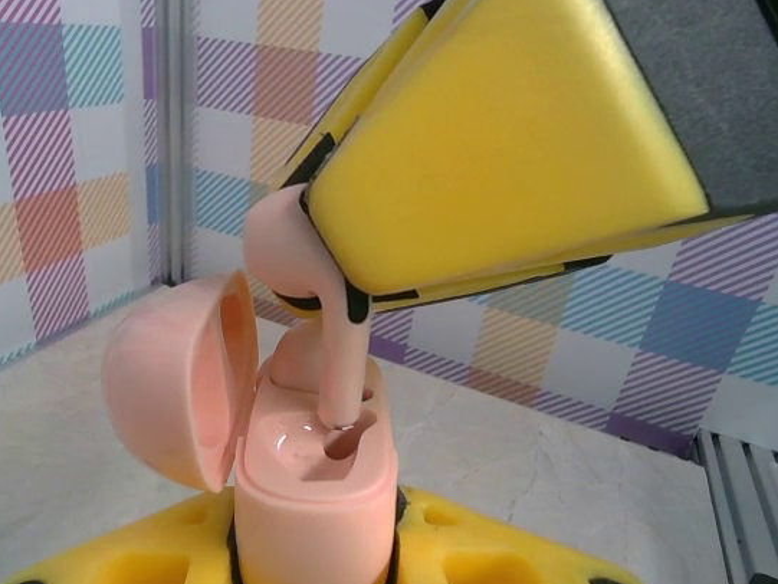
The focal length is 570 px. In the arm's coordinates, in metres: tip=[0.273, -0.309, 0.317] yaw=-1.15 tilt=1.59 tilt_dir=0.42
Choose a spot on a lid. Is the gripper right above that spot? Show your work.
Lid: at (180, 364)
Spot straight below the gripper: (315, 522)
Offset right in the picture ~ -0.019 m
Offset up in the picture ~ -0.012 m, ignoring height (the point only appears above the landing spot because of the viewpoint)
Picture right, in the arm's axes = (cos(yaw), sin(yaw)) = (cos(-1.15), sin(-1.15)) = (0.408, -0.913)
Picture up, in the arm's axes = (-sin(yaw), cos(yaw)) = (0.913, 0.408)
Move = offset right * picture right + offset up * picture up = -0.019 * (0.408, -0.913) + (-0.012) * (0.913, 0.408) = (-0.019, 0.012) m
Target = tip + move = (0.273, -0.309) + (-0.019, 0.012) = (0.254, -0.297) m
Distance to move = sqrt((-0.019)**2 + 0.012**2) = 0.022 m
Lined up (within 0.02 m)? 0.022 >= 0.02, so no
